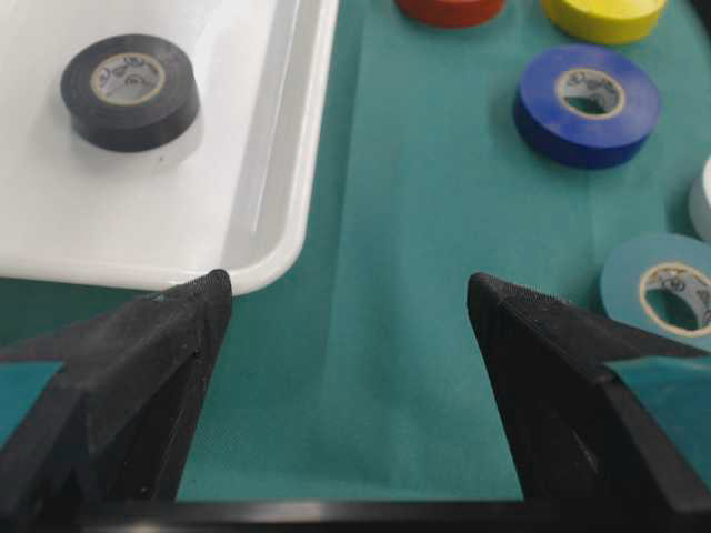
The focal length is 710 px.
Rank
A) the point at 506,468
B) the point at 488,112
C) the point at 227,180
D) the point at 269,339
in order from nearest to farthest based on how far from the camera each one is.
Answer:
the point at 506,468 < the point at 269,339 < the point at 227,180 < the point at 488,112

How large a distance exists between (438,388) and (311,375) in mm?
55

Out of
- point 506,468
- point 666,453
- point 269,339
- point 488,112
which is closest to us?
point 666,453

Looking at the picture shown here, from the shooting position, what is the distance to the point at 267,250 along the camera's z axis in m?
0.299

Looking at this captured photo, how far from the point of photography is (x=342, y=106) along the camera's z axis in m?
0.387

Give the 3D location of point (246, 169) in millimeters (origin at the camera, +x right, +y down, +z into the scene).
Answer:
(-51, -47, 360)

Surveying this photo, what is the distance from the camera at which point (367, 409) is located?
11.71 inches

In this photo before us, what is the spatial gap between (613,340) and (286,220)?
0.198 m

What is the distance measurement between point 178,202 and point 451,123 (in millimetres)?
151

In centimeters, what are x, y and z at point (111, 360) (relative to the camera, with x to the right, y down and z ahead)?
(-3.5, 1.5, 10.5)

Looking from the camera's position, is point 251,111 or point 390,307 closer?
point 390,307

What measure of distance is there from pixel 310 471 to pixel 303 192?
0.115m

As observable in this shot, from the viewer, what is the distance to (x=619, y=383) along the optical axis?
3.72 inches

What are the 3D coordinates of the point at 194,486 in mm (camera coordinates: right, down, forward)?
(-59, 89, 278)

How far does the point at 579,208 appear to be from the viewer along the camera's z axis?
0.357 metres

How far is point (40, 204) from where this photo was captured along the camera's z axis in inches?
13.48

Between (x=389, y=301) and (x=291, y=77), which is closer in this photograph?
(x=389, y=301)

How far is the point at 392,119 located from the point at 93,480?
1.022 ft

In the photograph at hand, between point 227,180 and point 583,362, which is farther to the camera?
point 227,180

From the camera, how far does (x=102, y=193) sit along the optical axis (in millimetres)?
348

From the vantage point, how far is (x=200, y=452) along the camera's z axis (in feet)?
0.936

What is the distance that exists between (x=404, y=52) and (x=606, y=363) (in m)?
0.339

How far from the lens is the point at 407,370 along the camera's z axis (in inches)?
12.10
